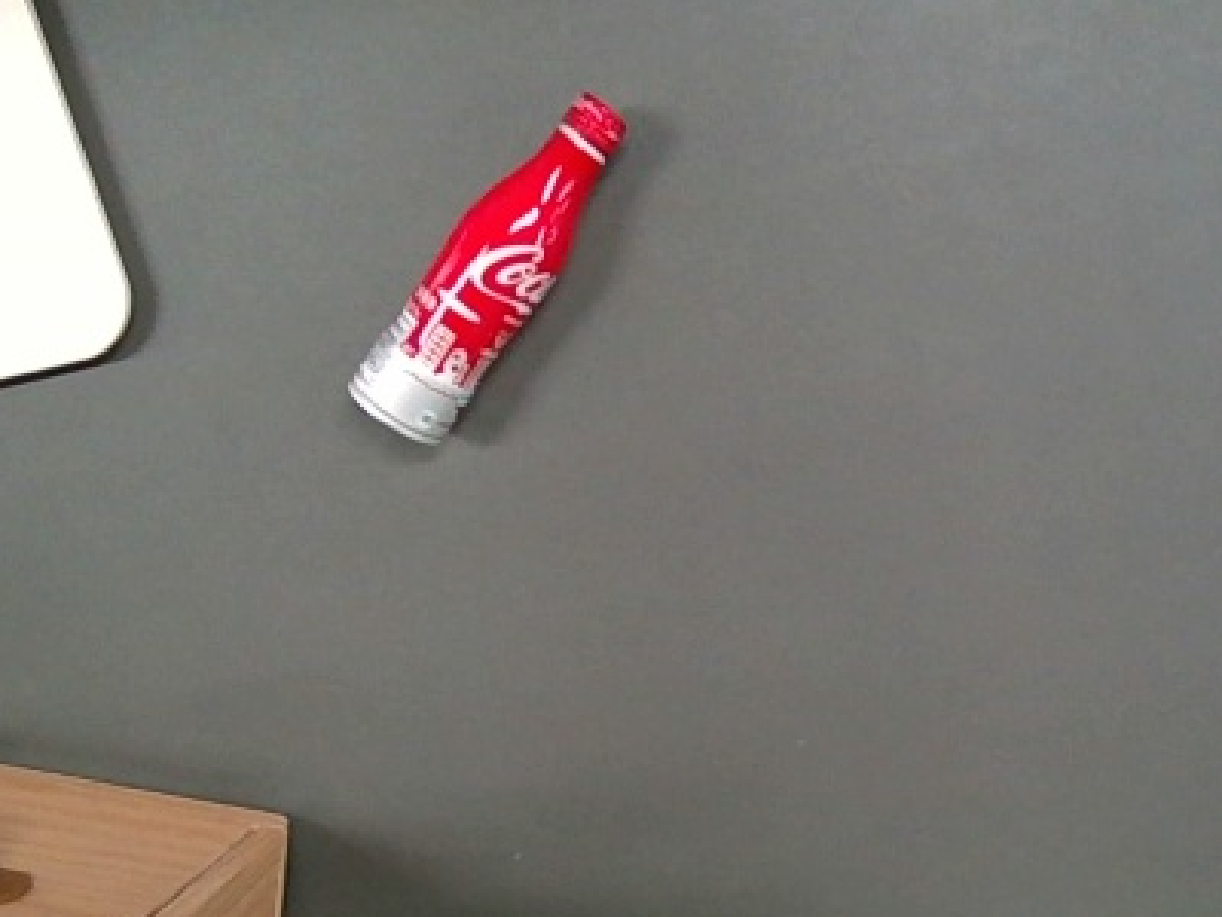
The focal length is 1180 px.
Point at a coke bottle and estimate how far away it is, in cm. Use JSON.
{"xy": [502, 258], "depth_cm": 55.9}
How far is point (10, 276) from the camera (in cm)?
60.9
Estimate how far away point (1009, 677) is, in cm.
66.4
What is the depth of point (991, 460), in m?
0.634
